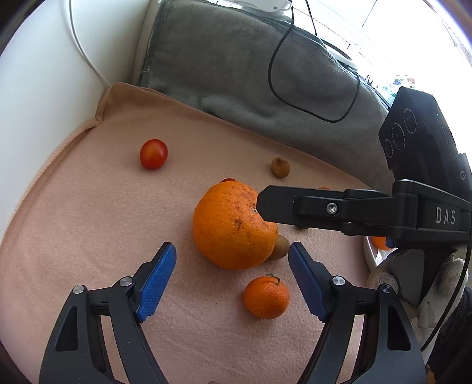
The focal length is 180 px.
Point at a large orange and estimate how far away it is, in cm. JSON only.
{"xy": [230, 232], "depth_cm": 11.8}
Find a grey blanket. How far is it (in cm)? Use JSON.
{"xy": [209, 55], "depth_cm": 20.6}
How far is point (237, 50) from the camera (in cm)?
19.7
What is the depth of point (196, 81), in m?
0.240
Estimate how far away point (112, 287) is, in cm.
6.3
